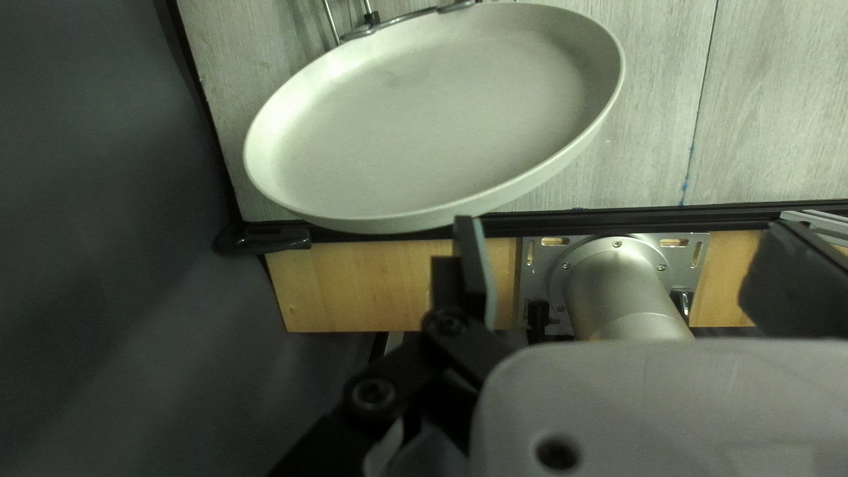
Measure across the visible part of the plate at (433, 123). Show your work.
Actual size: about 23.6 cm
Edge pixels: (247, 174), (625, 61)
Size in pixels = sqrt((625 - 247)^2 + (174 - 61)^2) = 395 px
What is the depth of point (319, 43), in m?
0.437
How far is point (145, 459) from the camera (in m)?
0.389
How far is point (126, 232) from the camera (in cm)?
39.6
